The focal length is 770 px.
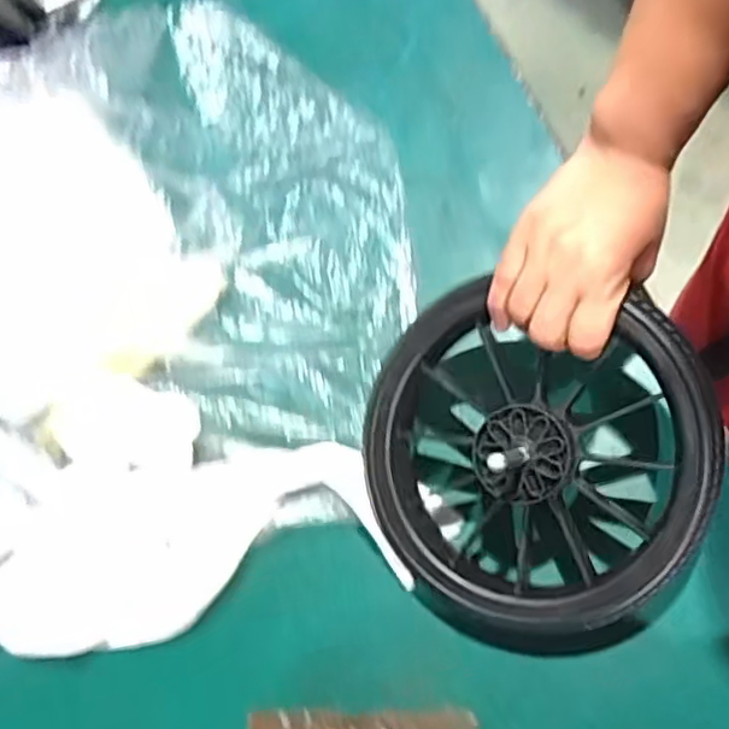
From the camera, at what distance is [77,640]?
550 mm

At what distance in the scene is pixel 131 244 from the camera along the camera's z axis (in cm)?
61.1

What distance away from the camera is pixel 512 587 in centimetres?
48.7

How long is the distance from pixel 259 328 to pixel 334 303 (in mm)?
57

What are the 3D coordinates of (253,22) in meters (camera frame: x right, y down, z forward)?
(-0.078, -0.268, 0.666)

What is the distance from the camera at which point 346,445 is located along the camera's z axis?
1.838ft

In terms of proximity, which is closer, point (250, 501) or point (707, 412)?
point (707, 412)

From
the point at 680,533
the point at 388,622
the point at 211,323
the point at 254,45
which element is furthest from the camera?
the point at 254,45

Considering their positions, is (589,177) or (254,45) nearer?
(589,177)

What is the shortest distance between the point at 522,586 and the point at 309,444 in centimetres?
18.2

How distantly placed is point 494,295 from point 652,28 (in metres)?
0.167

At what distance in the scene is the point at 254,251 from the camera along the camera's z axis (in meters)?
0.618

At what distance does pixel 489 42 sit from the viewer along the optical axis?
2.047 feet

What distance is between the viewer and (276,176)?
24.92 inches

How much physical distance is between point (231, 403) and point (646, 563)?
30.6cm

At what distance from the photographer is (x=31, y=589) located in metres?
0.554

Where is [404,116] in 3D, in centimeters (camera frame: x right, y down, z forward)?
(3.7, -19.2, 62.4)

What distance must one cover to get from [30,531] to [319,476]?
0.618ft

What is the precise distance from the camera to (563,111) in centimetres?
131.7

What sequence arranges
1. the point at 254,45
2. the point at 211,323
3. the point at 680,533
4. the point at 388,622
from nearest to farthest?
1. the point at 680,533
2. the point at 388,622
3. the point at 211,323
4. the point at 254,45

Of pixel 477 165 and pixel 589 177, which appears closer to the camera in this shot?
pixel 589 177

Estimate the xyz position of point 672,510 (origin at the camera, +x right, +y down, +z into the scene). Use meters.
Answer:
(0.186, 0.088, 0.430)

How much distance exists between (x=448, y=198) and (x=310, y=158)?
11.0 centimetres
